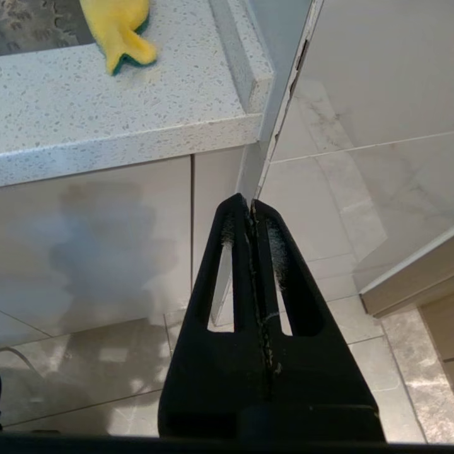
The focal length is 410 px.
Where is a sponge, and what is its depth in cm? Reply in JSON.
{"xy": [118, 28], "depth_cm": 33.2}
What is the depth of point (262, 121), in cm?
33.3
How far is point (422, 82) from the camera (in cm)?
31.3
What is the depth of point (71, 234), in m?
0.49
